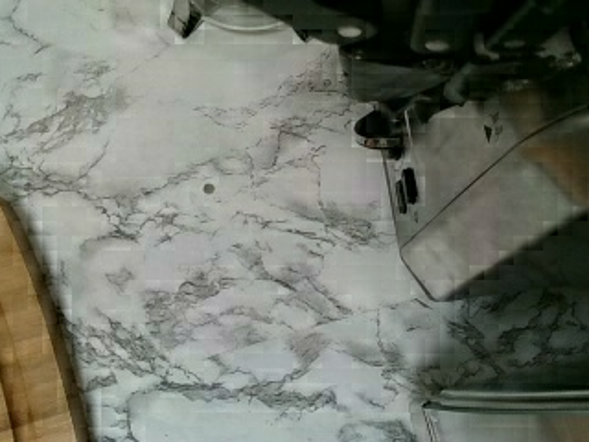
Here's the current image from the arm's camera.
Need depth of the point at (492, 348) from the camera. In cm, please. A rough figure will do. Close to 29 cm.
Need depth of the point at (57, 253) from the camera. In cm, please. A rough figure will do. Close to 29 cm.
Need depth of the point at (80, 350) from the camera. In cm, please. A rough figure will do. Close to 28 cm.
